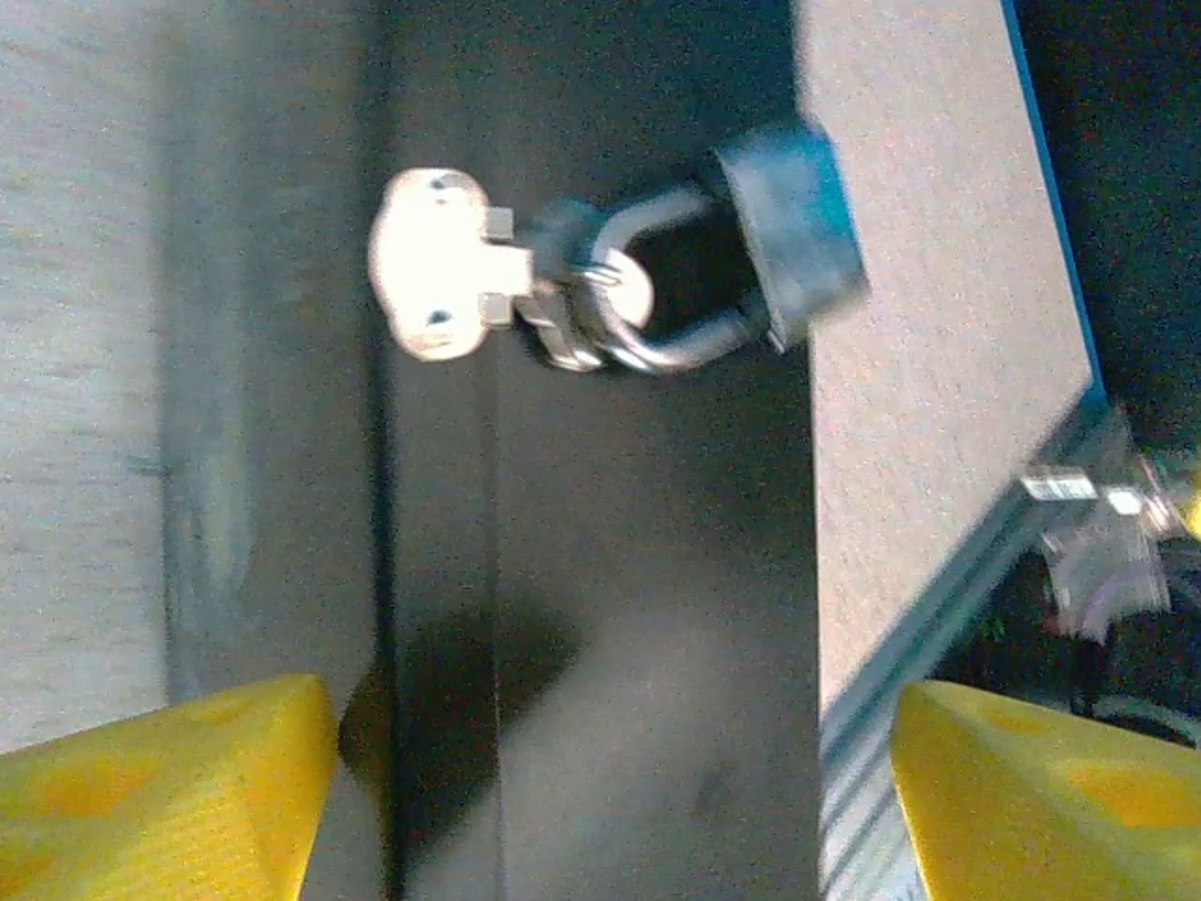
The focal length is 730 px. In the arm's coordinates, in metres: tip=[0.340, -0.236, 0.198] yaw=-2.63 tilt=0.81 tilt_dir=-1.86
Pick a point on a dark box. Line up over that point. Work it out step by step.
Dark box: at (620, 620)
Spot straight below the gripper: (545, 690)
Gap right in the image: about 0.015 m
Gap up in the image: about 0.008 m
Image right, in the arm's axes = (cos(yaw), sin(yaw)) = (cos(-2.63), sin(-2.63)) = (-0.872, -0.490)
Image up, in the arm's axes = (-sin(yaw), cos(yaw)) = (0.490, -0.872)
Move = gap right * image right + gap up * image up = 0.015 * (-0.872, -0.490) + 0.008 * (0.490, -0.872) = (-0.009, -0.014) m
Goal = tip + move = (0.340, -0.236) + (-0.009, -0.014) = (0.331, -0.250) m
Distance to move = sqrt((-0.009)^2 + (-0.014)^2) = 0.017 m
Lined up already (within 0.02 m)? 0.017 < 0.02, so yes
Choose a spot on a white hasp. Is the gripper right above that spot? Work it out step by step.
White hasp: at (441, 263)
Spot straight below the gripper: (545, 690)
Gap right in the image: about -0.019 m
Gap up in the image: about 0.058 m
Image right, in the arm's axes = (cos(yaw), sin(yaw)) = (cos(-2.63), sin(-2.63)) = (-0.872, -0.490)
Image up, in the arm's axes = (-sin(yaw), cos(yaw)) = (0.490, -0.872)
Move = gap right * image right + gap up * image up = -0.019 * (-0.872, -0.490) + 0.058 * (0.490, -0.872) = (0.045, -0.041) m
Goal = tip + move = (0.340, -0.236) + (0.045, -0.041) = (0.385, -0.277) m
Distance to move = sqrt(0.045^2 + (-0.041)^2) = 0.061 m
Lined up (within 0.02 m)? 0.061 >= 0.02, so no
